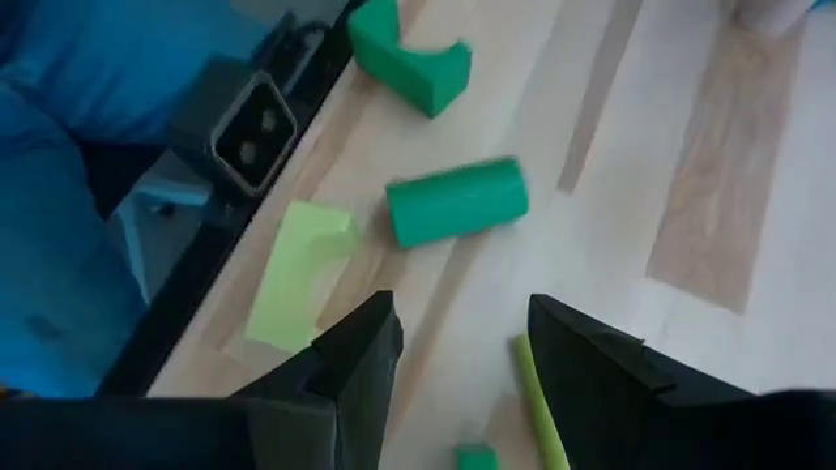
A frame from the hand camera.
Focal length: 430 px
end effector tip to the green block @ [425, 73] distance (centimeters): 13
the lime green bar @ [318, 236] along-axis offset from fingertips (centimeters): 7
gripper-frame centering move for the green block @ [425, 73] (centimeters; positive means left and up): [1, 6]
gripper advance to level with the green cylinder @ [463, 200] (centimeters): 8
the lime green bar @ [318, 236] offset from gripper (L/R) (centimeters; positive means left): 5
